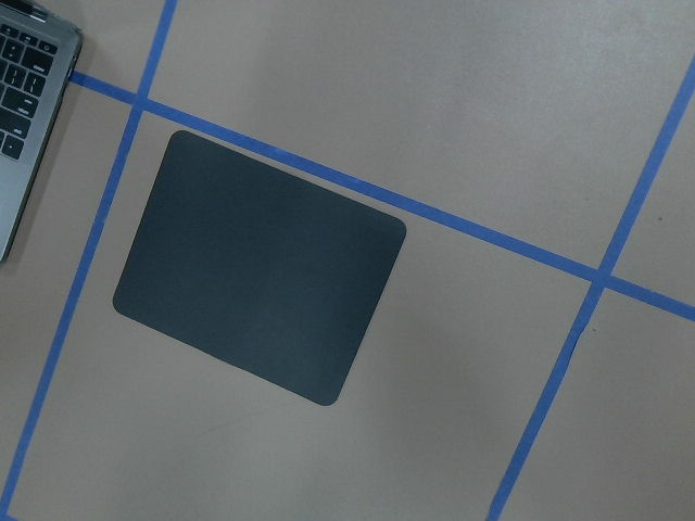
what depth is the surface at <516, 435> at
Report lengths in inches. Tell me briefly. The depth of the surface at <516, 435> is 15.5 inches.
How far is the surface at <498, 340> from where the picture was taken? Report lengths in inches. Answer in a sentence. The distance between the lens and the surface at <498, 340> is 15.4 inches.
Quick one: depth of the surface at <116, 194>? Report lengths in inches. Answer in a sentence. The distance between the camera and the surface at <116, 194> comes out to 16.6 inches.
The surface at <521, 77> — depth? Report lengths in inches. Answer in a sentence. Relative to the camera, the surface at <521, 77> sits at a depth of 14.8 inches.
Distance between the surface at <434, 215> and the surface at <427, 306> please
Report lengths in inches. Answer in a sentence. The distance separating the surface at <434, 215> and the surface at <427, 306> is roughly 2.8 inches.
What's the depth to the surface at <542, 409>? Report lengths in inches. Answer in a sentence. The distance from the camera to the surface at <542, 409> is 15.4 inches.
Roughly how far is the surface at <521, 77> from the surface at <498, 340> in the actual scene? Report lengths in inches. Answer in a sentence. Taking depth into account, the surface at <521, 77> and the surface at <498, 340> are 7.9 inches apart.
